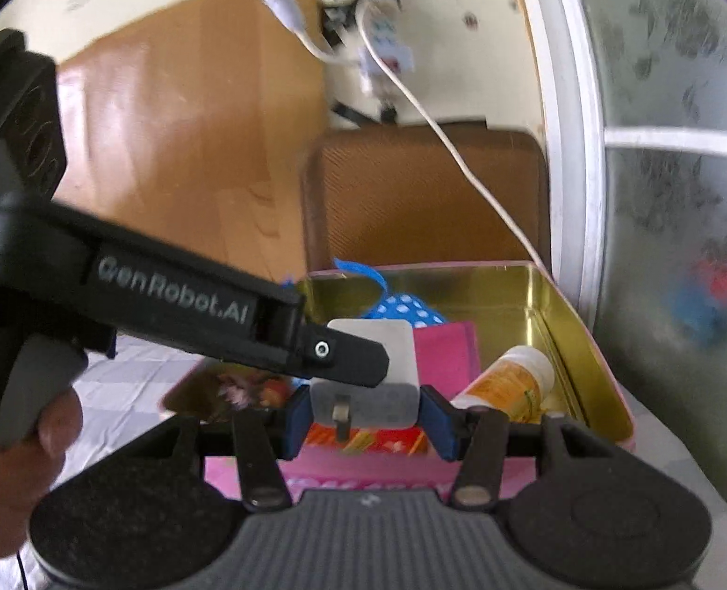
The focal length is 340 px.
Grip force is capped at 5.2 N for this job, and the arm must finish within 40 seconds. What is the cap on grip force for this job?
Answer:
The grip force is capped at 5.2 N.
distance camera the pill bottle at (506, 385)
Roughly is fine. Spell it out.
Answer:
Two hundred four millimetres
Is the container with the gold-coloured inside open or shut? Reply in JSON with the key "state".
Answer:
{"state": "open"}
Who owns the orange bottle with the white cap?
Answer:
The photo can't tell me who owns it.
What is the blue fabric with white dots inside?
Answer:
The pink and gold container
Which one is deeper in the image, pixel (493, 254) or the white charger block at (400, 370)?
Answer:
Pixel (493, 254)
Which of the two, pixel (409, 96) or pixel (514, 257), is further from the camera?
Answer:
Pixel (514, 257)
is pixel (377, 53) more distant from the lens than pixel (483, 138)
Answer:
No
